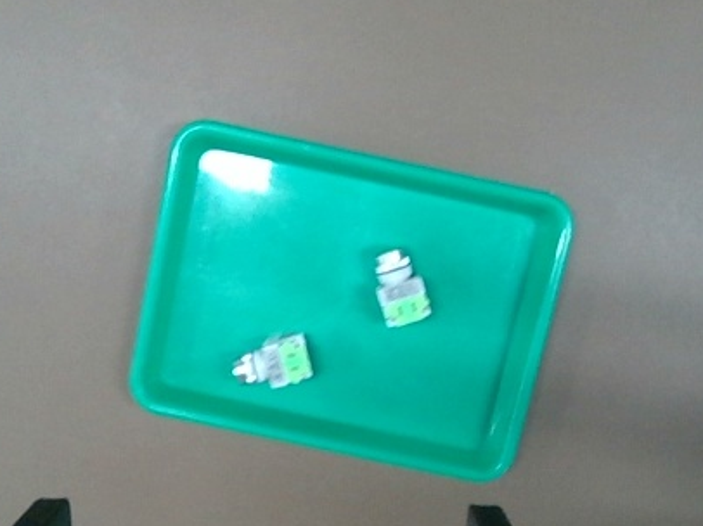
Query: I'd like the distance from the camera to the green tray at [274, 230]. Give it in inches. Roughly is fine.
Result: 23in
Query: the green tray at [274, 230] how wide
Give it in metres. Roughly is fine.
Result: 0.34m
